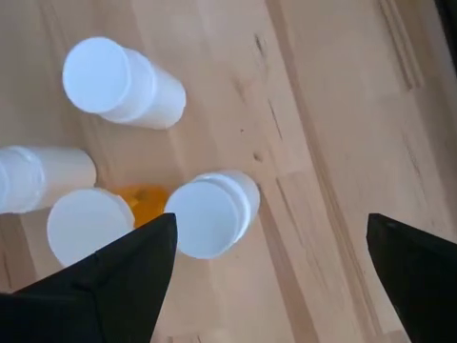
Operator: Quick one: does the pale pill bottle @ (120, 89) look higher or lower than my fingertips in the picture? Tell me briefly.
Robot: The pale pill bottle @ (120, 89) is higher in the picture.
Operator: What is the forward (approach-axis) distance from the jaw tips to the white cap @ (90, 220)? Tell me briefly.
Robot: About 3.6 centimetres along the axis.
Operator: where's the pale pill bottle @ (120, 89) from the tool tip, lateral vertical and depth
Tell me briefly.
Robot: 6.9 centimetres left, 4.2 centimetres up and 4.9 centimetres forward in the gripper frame.
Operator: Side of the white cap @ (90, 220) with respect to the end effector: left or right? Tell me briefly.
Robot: From what I can see, left.
